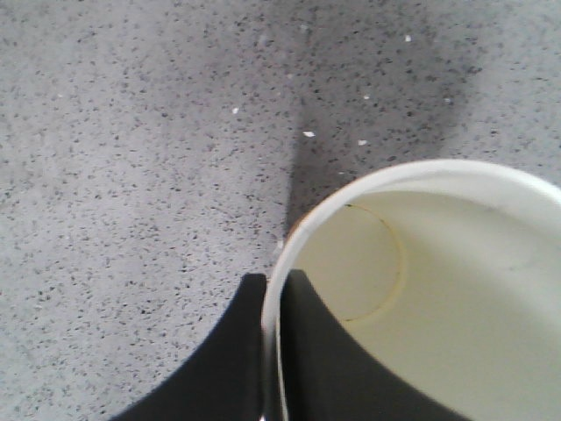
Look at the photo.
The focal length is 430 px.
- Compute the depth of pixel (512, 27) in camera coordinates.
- ~0.220 meters
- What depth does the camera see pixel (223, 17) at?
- ~0.230 meters
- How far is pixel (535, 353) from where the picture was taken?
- ~0.124 meters
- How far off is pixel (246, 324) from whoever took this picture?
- ~0.089 meters
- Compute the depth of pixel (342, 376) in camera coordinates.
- ~0.071 meters
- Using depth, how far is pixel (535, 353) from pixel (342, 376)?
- ~0.084 meters
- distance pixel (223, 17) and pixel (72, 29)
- ~0.083 meters
